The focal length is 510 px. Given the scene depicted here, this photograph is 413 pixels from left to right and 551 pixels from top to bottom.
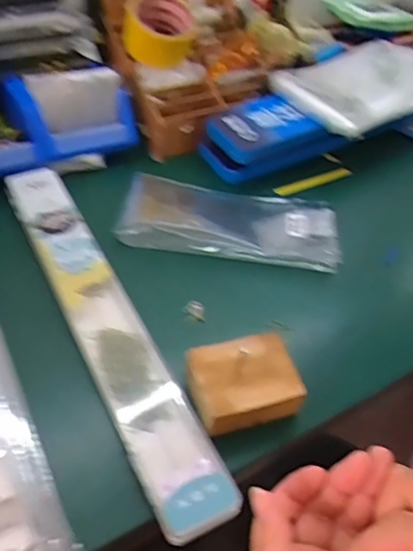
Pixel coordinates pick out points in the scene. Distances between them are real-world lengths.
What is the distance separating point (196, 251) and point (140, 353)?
162mm

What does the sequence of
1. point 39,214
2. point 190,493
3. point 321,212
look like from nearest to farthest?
point 190,493 < point 39,214 < point 321,212

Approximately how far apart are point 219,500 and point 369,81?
717 millimetres

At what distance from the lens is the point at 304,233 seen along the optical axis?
1.954ft

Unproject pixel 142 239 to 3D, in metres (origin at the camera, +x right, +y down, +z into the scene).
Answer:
(-0.071, -0.041, 0.571)

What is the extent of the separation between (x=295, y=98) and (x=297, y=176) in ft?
0.33

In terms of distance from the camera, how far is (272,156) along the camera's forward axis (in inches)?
26.22

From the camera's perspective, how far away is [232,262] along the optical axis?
1.899 feet

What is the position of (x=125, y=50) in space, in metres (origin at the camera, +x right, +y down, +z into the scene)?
(-0.108, -0.300, 0.685)

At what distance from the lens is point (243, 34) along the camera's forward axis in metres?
0.74

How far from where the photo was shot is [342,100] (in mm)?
677

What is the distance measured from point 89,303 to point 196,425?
16.3cm

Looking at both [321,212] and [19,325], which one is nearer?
[19,325]

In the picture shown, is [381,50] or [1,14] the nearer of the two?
[1,14]

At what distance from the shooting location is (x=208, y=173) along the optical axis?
2.213ft

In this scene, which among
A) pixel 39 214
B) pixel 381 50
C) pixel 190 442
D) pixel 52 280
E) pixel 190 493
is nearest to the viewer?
pixel 190 493

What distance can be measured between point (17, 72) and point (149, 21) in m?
0.19

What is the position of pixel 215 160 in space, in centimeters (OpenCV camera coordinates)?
(1.1, -15.0, 67.2)

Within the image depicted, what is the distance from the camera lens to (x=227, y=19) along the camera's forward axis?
0.75 metres

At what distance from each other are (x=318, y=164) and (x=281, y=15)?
26.2 cm

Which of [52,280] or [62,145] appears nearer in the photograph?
[52,280]

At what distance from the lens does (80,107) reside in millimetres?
621

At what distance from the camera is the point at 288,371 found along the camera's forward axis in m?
0.44
